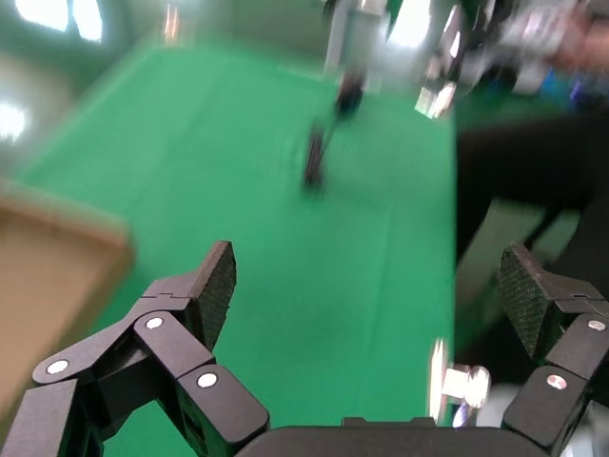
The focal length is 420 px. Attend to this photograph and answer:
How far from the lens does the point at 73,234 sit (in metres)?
0.454

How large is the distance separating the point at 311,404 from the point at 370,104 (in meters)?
0.450

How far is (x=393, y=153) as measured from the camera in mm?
592

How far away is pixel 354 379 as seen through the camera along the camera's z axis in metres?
0.415

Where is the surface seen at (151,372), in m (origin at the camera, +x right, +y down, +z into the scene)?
(-0.038, 0.037, 0.108)

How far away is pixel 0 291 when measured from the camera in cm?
41.9

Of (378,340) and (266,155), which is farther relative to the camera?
(266,155)

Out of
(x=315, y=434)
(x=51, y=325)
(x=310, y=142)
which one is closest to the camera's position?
(x=315, y=434)

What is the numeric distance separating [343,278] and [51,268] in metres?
0.300

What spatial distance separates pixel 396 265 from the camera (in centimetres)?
49.4

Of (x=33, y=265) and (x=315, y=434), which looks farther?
(x=33, y=265)

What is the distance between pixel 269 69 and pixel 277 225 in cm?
28.6

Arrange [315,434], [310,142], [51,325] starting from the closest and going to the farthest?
[315,434]
[51,325]
[310,142]

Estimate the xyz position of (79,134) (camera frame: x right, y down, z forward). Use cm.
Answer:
(-27.5, -11.5, 53.5)

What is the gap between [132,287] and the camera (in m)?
0.440

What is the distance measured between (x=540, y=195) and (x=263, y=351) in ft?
1.806

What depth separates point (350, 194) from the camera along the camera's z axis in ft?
1.779

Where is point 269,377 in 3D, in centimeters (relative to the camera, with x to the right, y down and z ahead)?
(-3.3, 14.5, 40.6)

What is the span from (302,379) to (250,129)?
33.9cm

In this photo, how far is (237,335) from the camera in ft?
1.393

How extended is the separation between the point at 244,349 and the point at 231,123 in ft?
1.032

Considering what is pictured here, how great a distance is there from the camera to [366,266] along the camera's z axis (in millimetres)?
488

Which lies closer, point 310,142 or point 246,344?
point 246,344
